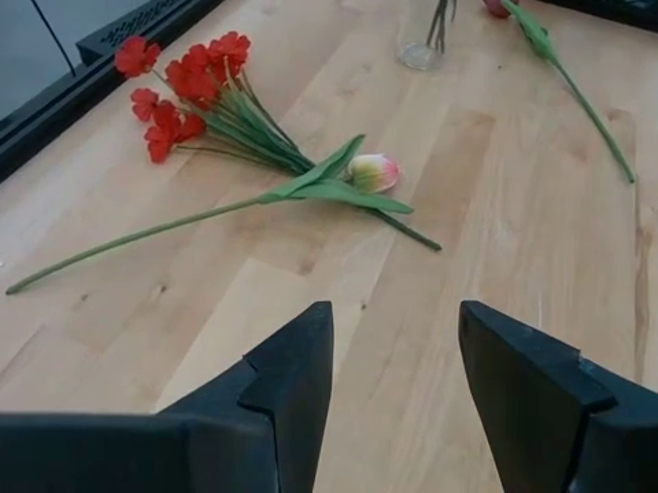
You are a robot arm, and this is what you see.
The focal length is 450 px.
Straight-line distance, the spot at pixel 479,441 to the pink tulip at 374,173: 20.4 cm.
Straight-line distance, the spot at pixel 215,425 to the spot at pixel 376,373: 25.5 cm.
Straight-line distance, the spot at pixel 59,363 to the spot at pixel 431,22: 52.6 cm.
